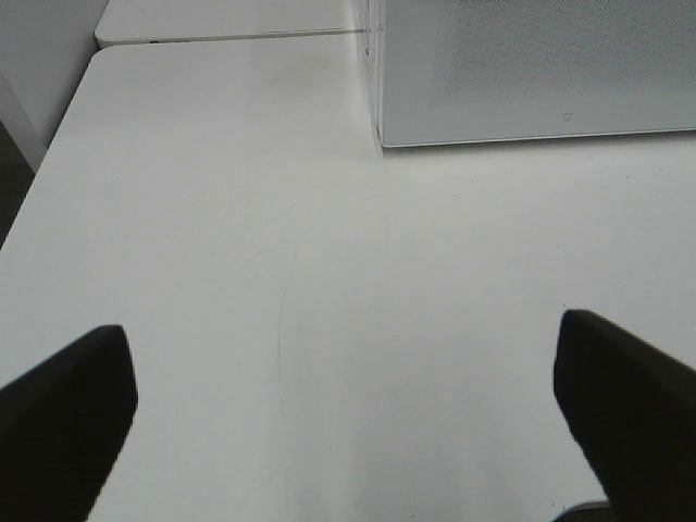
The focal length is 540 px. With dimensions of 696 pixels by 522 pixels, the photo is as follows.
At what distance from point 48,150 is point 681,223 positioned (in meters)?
0.63

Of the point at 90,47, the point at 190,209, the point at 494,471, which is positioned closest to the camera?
the point at 494,471

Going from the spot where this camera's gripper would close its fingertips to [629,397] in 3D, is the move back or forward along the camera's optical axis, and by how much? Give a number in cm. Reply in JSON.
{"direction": "back", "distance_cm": 2.5}

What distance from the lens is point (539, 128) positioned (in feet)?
1.74

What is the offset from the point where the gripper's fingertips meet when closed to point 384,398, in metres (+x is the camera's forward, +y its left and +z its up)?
(0.257, -0.027, -0.081)

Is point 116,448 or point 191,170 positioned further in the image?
point 191,170

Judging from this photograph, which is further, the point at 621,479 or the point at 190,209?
the point at 190,209

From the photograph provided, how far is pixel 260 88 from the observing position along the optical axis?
64.3 cm

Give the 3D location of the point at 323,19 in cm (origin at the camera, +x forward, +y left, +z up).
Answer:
(74.8, 3.1, 30.3)

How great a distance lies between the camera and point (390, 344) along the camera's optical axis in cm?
40.6

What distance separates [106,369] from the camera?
0.355ft

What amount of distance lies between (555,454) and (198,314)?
27.7 cm

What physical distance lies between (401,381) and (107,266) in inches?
10.71

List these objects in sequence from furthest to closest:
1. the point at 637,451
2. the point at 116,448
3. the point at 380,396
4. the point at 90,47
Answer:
the point at 90,47 > the point at 380,396 > the point at 116,448 > the point at 637,451

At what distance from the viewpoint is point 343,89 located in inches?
24.95

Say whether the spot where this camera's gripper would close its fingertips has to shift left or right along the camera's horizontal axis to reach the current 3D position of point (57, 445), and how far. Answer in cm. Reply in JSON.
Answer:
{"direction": "left", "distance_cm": 4.9}

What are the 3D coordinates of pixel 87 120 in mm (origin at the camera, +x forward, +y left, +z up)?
(613, 293, 133)

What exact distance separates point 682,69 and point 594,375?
0.49m

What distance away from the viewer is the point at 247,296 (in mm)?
441

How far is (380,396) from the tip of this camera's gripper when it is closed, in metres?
0.27

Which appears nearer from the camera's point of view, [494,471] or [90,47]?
[494,471]

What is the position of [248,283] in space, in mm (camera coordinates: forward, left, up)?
(450, 82, -39)

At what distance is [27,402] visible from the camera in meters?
0.09

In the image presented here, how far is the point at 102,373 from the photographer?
0.11m

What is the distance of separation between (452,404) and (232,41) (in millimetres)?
558

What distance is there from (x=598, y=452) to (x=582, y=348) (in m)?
0.02

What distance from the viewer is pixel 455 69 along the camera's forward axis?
18.59 inches
